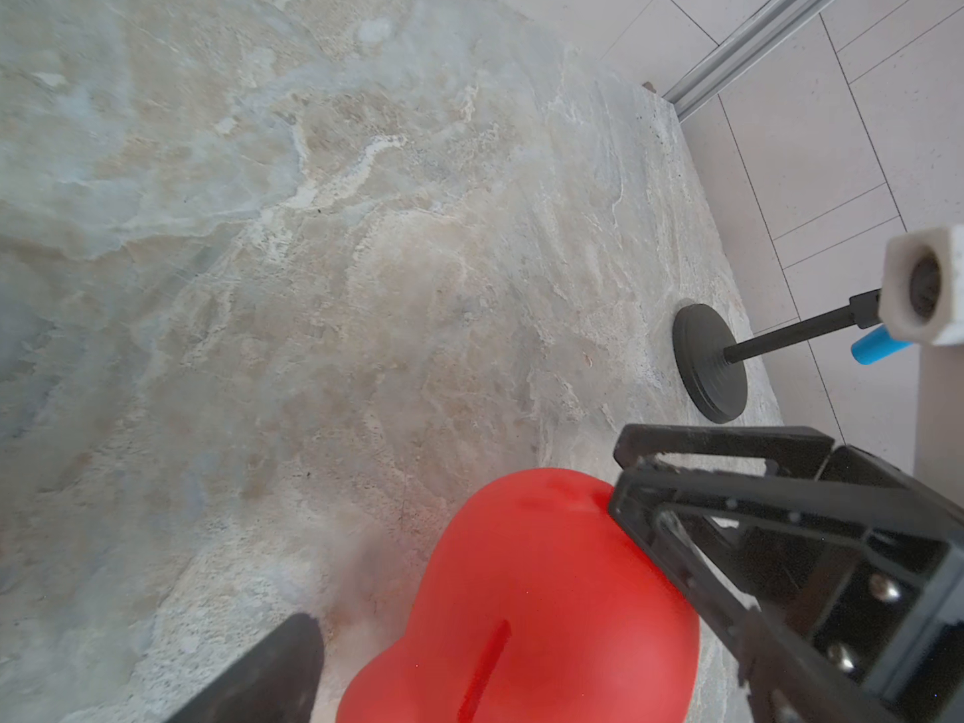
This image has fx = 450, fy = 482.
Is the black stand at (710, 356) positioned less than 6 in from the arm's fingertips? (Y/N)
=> N
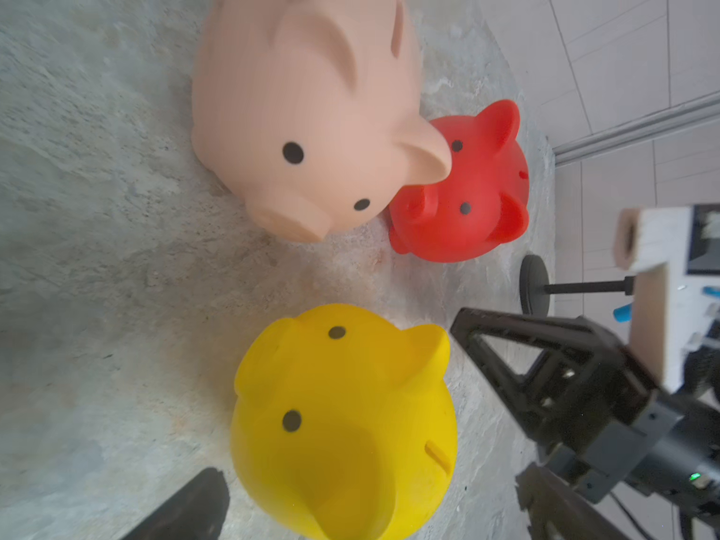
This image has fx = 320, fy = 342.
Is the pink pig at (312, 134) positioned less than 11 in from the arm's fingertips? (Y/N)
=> Y
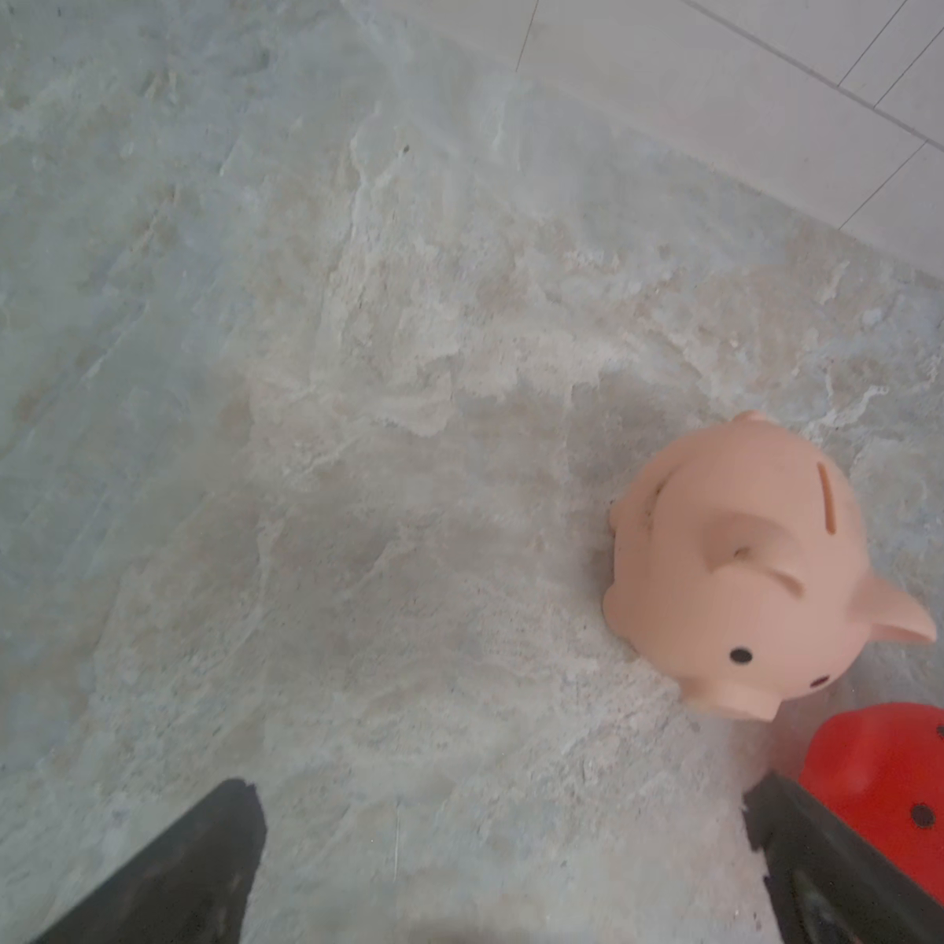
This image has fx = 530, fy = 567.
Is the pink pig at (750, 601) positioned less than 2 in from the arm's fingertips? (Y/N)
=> N
